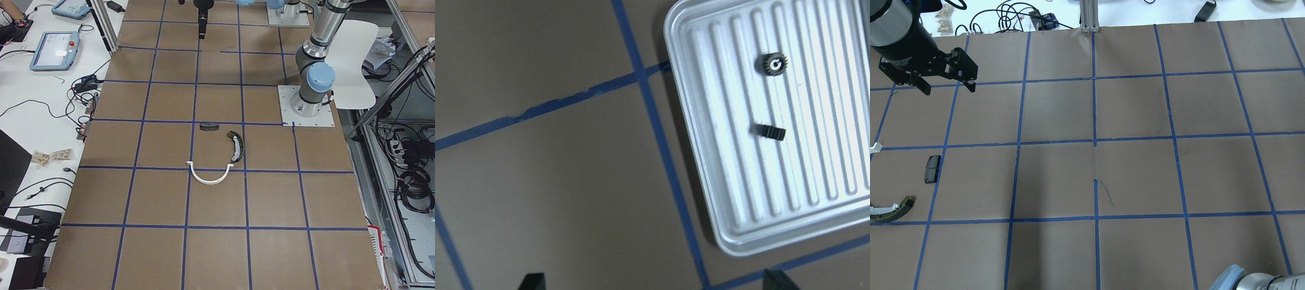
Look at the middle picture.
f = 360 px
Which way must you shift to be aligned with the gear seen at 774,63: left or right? right
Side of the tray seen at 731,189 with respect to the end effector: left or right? right
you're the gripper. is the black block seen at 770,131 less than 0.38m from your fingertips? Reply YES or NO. YES.
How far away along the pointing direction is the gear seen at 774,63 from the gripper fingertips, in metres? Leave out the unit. 0.198
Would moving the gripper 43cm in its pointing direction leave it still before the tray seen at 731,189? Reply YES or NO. NO.
